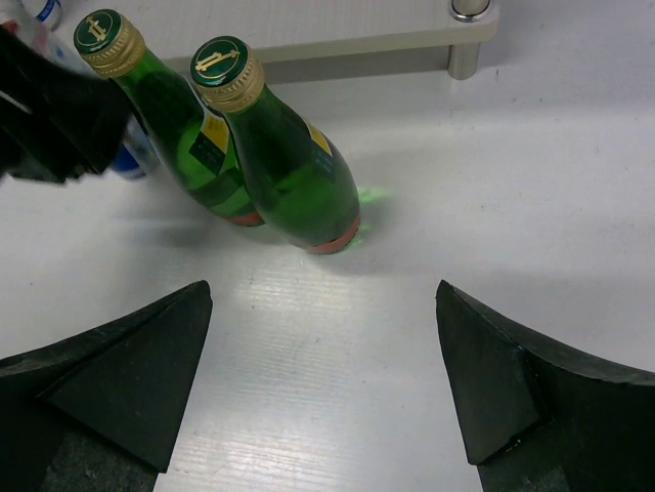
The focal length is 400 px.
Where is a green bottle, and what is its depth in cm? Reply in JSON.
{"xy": [301, 187], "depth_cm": 22.4}
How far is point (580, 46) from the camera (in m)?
0.335
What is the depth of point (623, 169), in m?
0.299
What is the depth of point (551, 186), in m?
0.306
